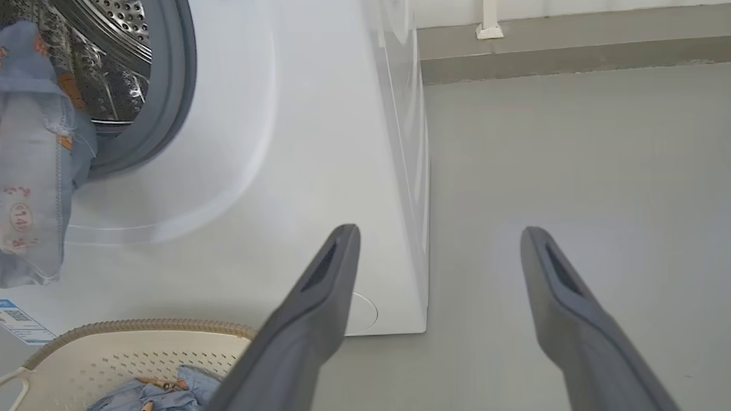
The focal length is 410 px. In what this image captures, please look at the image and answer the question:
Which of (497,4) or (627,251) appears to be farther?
(497,4)

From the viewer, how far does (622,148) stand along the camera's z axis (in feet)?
2.325

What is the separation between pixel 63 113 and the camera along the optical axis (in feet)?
1.051

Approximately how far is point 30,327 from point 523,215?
0.726 meters

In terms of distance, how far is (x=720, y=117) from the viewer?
0.705 metres

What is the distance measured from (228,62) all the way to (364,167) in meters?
0.132

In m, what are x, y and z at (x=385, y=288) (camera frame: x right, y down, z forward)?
(0.022, 0.094, 0.471)

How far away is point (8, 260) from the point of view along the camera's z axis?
36.1 centimetres

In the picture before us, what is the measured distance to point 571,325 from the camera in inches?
2.82

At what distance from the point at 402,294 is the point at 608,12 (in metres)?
1.012

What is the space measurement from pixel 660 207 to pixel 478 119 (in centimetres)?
40.6

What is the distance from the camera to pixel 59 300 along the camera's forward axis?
551 mm

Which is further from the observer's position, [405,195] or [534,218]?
[534,218]

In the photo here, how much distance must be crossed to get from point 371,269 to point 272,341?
1.241 ft

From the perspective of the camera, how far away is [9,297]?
560mm

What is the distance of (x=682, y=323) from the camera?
0.465 metres

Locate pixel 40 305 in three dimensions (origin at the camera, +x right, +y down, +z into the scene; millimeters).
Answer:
(-407, 125, 568)

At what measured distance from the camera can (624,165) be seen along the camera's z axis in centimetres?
67.4

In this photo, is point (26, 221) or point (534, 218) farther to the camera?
point (534, 218)

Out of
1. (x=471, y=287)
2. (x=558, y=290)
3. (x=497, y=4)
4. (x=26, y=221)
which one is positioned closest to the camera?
(x=558, y=290)

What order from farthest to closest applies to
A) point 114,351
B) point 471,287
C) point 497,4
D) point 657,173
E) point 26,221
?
point 497,4, point 657,173, point 471,287, point 114,351, point 26,221

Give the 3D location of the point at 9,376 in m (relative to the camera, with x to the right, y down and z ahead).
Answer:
(-0.357, 0.171, 0.457)

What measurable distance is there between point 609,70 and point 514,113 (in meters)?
0.297
